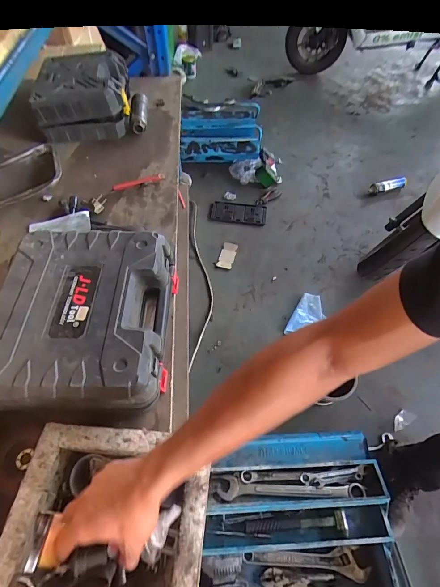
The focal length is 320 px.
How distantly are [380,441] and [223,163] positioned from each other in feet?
4.61

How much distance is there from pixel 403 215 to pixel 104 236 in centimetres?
118.4

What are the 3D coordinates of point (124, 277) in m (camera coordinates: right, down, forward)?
(-0.164, -0.028, 0.542)

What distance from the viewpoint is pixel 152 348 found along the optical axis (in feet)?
1.63

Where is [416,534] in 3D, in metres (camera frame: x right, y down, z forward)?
(0.586, 0.720, 0.948)

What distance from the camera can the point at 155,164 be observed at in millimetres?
858

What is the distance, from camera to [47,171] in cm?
82.7

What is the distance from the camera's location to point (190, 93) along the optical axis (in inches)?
72.44

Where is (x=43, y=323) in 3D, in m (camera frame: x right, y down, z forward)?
(-0.279, 0.047, 0.500)

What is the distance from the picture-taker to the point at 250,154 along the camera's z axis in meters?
1.61

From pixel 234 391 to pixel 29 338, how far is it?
1.112 ft

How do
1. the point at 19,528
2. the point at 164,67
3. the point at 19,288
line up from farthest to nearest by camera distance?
the point at 164,67 → the point at 19,288 → the point at 19,528

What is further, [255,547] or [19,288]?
[255,547]

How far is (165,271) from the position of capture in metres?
0.59

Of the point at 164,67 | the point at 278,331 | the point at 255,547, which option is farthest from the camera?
the point at 278,331

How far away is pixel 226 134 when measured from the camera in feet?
5.29

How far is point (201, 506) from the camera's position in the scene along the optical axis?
0.40 m

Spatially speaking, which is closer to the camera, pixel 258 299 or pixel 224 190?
pixel 258 299

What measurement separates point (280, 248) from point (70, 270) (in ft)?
3.62

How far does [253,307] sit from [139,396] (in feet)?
2.95

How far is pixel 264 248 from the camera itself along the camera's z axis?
148.5 cm

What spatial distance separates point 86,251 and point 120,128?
0.46 meters
